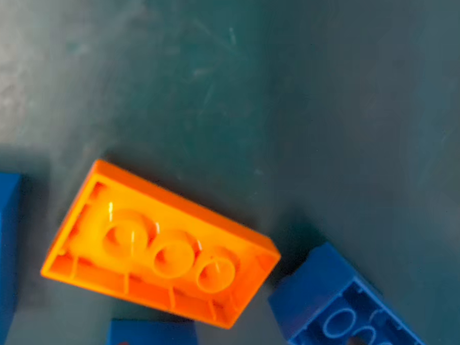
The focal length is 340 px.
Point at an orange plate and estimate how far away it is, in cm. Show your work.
Pixel: (142, 247)
Edges: (141, 304), (189, 201)
Apparent span = sqrt((189 - 141)^2 + (304 - 201)^2) = 114 px
Actual span: about 3.2 cm
Depth = focal length * actual span / apparent span = 340 * 3.2 / 114 = 9.5 cm
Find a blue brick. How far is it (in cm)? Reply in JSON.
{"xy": [163, 343], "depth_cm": 12.0}
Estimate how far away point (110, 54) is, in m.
0.088
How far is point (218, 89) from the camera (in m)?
0.099
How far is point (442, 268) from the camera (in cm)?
16.4
